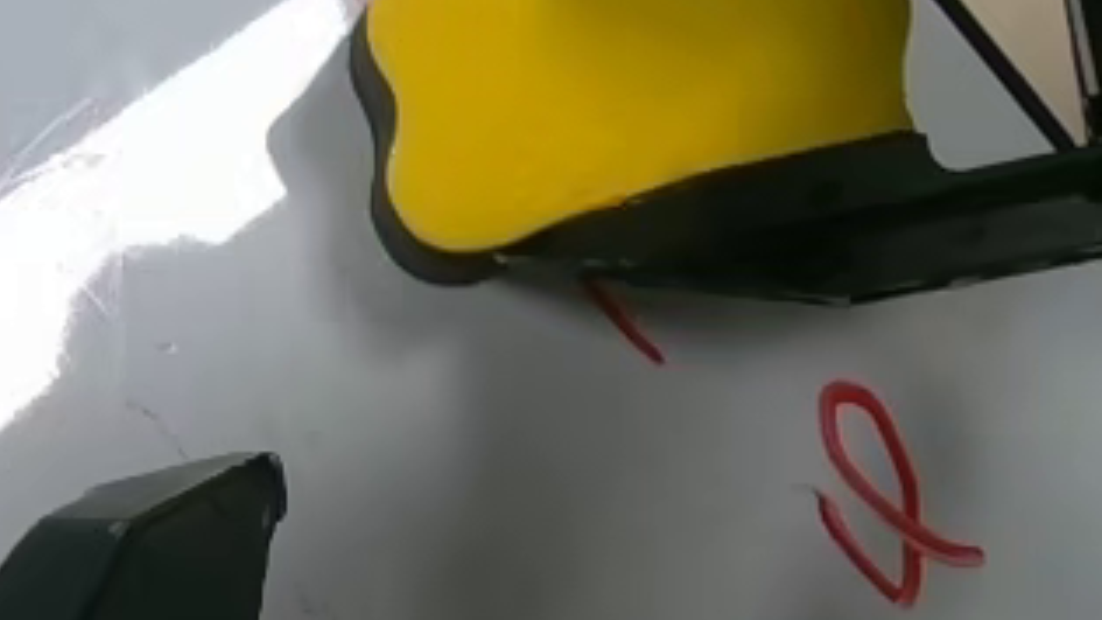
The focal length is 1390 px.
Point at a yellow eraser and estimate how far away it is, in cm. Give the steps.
Position in the image: (627, 99)
Edge pixels: (391, 107), (904, 67)
Size in pixels = √((904 - 391)² + (107 - 67)²) = 515 px
Actual size ≈ 6.1 cm
Depth = focal length × actual size / size in pixels = 1390 × 6.1 / 515 = 16.5 cm
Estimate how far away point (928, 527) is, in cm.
19.8
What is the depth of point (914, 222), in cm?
14.0
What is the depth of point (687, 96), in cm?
15.9
